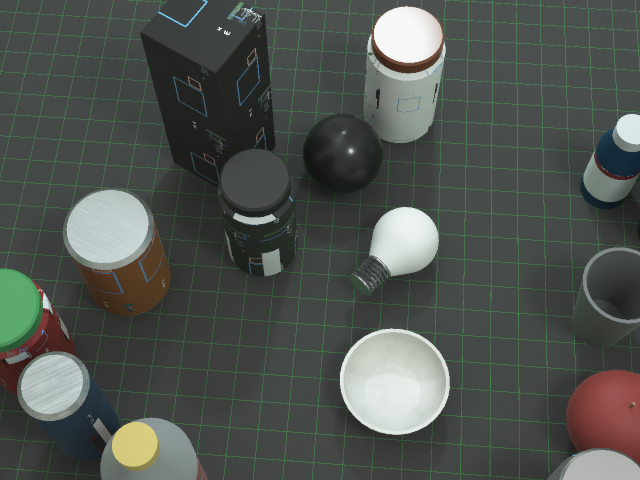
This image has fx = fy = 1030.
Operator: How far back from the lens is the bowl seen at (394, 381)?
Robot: 89 cm
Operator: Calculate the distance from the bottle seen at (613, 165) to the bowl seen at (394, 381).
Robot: 27 cm
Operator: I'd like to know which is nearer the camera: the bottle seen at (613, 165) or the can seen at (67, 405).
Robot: the can
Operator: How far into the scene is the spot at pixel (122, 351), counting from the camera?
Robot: 90 cm
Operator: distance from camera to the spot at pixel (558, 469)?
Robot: 74 cm
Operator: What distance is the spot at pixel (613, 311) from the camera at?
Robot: 91 cm
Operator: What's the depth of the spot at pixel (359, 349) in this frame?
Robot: 88 cm
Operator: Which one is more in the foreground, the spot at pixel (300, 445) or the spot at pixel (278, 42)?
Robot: the spot at pixel (300, 445)
